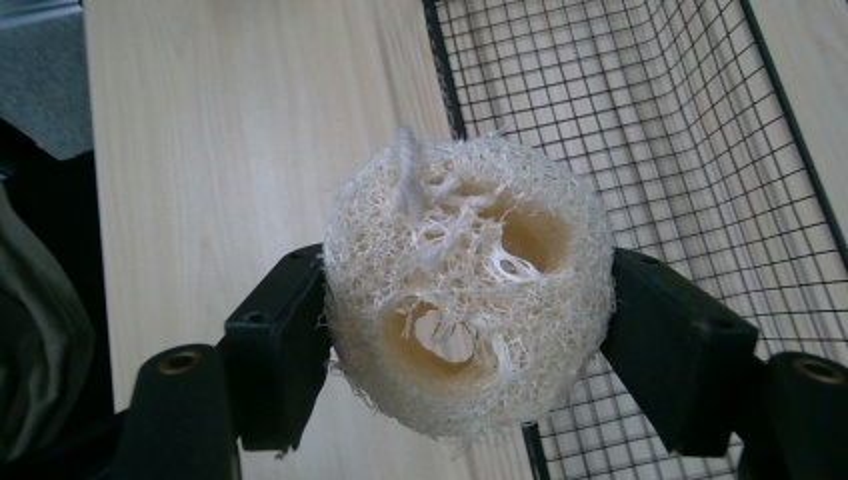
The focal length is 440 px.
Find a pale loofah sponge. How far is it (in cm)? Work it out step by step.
Location: (469, 241)
Opposite edges: (469, 143), (469, 437)
Span in the image = 437 − 143 = 294 px
Physical span ≈ 5.0 cm
Depth = focal length × physical span / span in the image = 440 × 5.0 / 294 = 7.5 cm
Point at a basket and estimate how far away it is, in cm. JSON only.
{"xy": [629, 85], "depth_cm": 28.3}
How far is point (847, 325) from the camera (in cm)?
24.7
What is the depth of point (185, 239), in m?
0.28
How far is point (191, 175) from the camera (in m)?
0.29
